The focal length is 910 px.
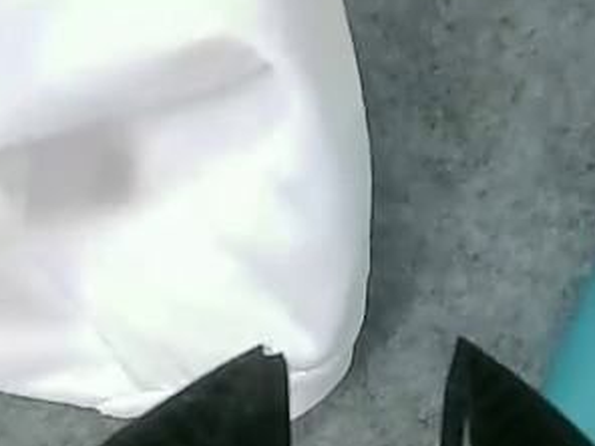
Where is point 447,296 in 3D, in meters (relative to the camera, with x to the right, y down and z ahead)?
(0.043, 0.021, 0.258)

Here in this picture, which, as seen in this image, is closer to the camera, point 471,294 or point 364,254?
point 364,254

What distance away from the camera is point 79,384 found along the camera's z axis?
0.788ft

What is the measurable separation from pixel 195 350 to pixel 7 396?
0.215ft

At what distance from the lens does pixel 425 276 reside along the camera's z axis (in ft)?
0.84

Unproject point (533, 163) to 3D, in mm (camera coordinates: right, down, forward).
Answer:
(66, -17, 252)

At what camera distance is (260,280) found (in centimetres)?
21.5

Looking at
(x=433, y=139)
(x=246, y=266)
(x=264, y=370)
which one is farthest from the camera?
(x=433, y=139)

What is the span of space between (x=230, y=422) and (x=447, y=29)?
0.16 metres

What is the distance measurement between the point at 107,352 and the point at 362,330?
0.233 feet

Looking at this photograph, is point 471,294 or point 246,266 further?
point 471,294

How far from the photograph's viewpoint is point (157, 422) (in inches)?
4.52

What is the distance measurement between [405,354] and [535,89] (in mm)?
83

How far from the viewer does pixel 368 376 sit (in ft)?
0.86

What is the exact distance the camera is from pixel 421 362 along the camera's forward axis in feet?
0.86

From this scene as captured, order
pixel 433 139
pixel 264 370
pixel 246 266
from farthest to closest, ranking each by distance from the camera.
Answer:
pixel 433 139, pixel 246 266, pixel 264 370

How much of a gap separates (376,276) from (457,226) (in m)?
0.03

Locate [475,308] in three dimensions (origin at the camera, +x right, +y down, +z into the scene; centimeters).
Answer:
(5.1, 2.5, 25.9)

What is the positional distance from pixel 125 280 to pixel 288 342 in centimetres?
4.3

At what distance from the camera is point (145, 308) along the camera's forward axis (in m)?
0.23

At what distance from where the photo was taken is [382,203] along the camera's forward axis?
0.25m

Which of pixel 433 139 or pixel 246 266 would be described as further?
pixel 433 139

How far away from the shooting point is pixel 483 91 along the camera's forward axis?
0.25 metres
